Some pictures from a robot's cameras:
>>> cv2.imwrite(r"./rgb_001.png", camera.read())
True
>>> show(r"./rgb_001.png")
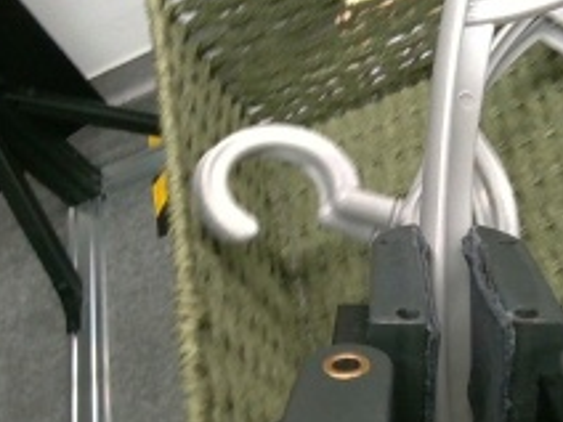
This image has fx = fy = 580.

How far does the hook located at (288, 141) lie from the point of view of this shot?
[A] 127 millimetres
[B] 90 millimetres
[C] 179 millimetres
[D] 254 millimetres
[D] 254 millimetres
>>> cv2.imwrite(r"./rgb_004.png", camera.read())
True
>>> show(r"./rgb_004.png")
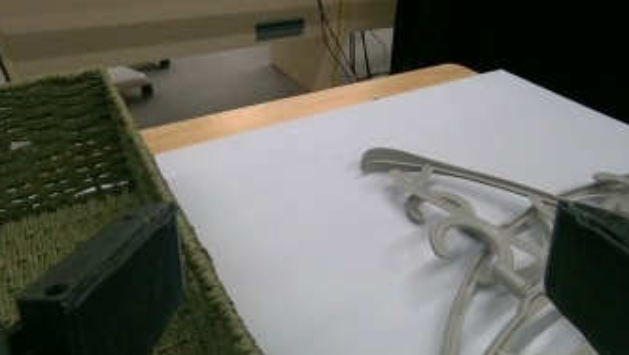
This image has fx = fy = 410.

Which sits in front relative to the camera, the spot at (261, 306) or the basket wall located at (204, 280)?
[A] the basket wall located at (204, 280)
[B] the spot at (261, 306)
[A] the basket wall located at (204, 280)
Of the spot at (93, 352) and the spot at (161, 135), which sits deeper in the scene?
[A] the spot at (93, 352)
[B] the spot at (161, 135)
[B] the spot at (161, 135)
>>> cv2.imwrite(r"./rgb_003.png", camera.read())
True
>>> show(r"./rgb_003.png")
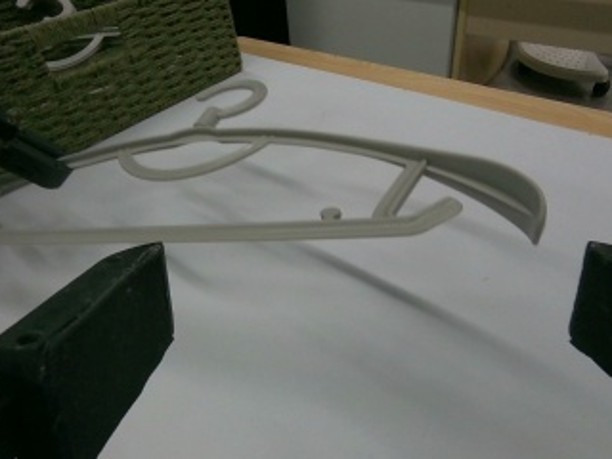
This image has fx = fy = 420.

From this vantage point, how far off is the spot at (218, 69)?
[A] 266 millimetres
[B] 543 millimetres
[B] 543 millimetres
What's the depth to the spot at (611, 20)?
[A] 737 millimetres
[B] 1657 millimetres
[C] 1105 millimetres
[C] 1105 millimetres
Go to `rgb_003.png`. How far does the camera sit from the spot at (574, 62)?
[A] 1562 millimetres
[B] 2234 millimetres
[A] 1562 millimetres
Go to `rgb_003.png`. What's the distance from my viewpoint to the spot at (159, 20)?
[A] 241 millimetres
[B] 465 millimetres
[B] 465 millimetres
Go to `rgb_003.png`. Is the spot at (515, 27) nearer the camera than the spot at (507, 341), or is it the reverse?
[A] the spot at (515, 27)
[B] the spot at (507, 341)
[B] the spot at (507, 341)
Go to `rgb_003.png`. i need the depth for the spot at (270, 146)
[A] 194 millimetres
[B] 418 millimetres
[B] 418 millimetres
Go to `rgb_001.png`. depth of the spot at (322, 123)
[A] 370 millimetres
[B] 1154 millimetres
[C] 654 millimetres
[A] 370 millimetres
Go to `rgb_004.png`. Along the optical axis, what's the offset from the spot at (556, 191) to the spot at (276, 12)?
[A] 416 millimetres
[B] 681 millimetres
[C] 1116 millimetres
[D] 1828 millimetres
[C] 1116 millimetres
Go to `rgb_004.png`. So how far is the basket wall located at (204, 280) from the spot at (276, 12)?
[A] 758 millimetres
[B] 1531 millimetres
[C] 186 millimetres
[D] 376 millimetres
[B] 1531 millimetres
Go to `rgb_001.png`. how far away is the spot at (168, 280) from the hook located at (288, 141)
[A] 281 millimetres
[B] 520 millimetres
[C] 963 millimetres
[C] 963 millimetres
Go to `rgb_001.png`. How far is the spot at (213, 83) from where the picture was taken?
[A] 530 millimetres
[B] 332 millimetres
[B] 332 millimetres
